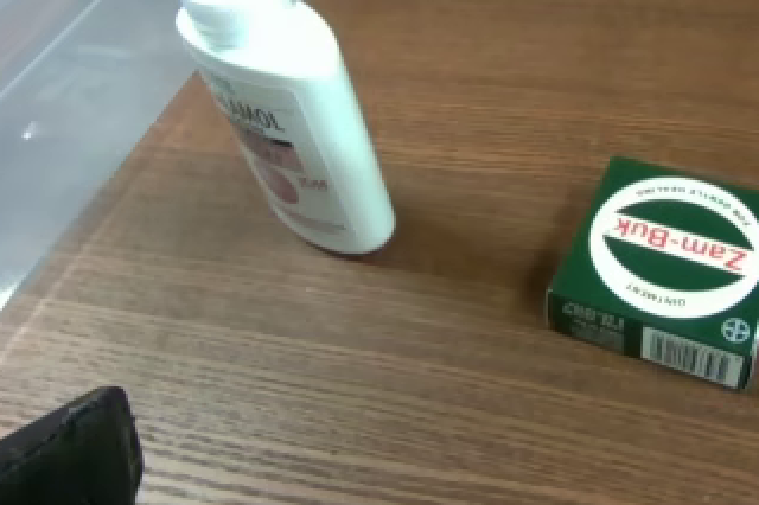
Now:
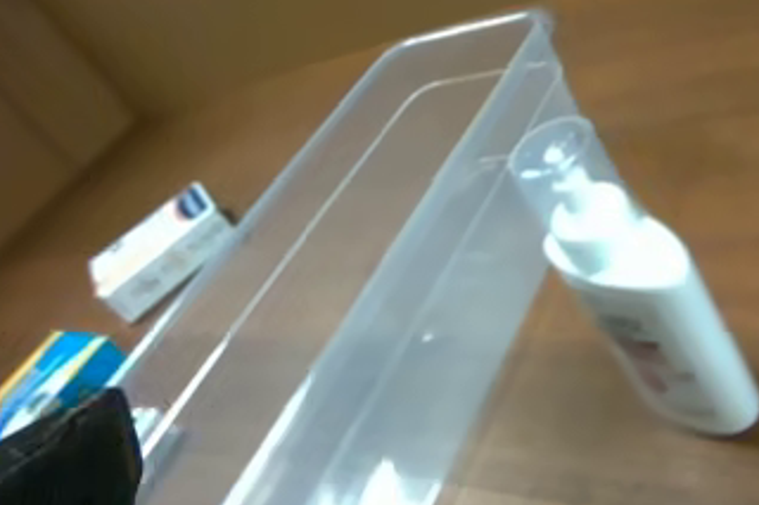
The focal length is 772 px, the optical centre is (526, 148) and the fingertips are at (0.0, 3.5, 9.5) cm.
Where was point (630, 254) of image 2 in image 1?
[272, 35]
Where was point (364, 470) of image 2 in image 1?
out of view
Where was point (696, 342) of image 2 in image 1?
[334, 148]
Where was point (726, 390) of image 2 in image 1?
[361, 206]
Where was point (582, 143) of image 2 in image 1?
out of view
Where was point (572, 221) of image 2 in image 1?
out of view
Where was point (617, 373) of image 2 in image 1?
[252, 186]
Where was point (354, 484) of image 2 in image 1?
out of view
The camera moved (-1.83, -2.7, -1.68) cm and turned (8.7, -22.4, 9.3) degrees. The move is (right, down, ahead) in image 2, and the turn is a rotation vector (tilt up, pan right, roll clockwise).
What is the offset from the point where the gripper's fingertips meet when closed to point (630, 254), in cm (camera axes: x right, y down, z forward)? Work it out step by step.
Same point in image 1: (272, 35)
Lens distortion: small
With the camera's turn undone = (272, 35) rotated by (-8.7, 22.4, -9.3) degrees = (578, 173)
Shift in y = 173 - 254 = -81 px
Pixels from centre = 173 - 148 = 25 px
Depth = (focal length · move down - pixels from centre · move ahead) / shift = (772 · (-2.7) - 25 · (-1.68)) / (-81) = (-2084.4 - (-42)) / (-81) = -2042.4 / (-81) = 25.2 cm
Right of the camera = (x - centre x) · depth / focal length = (630 - 526) · 25.2 / 772 = 3.4 cm
Down from the camera = (y - centre y) · depth / focal length = (254 - 148) · 25.2 / 772 = 3.5 cm
Offset = (right, down, depth) - fingertips = (3.4, 3.5, 25.2) - (0.0, 3.5, 9.5) = (3.4, 0.0, 15.7) cm
Would the fingertips close on that exact spot? no
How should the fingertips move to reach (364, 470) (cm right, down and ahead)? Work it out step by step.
Same point in image 1: out of view, so can't triangulate
Estimated depth ≈ 30.1 cm
Right of the camera = (x - centre x) · depth / focal length = (364 - 526) · 30.1 / 772 = -6.3 cm
Down from the camera = (y - centre y) · depth / focal length = (470 - 148) · 30.1 / 772 = 12.6 cm
Offset = (right, down, depth) - fingertips = (-6.3, 12.6, 30.1) - (0.0, 3.5, 9.5) = (-6.3, 9.1, 20.6) cm
Would the fingertips close on that exact spot? no
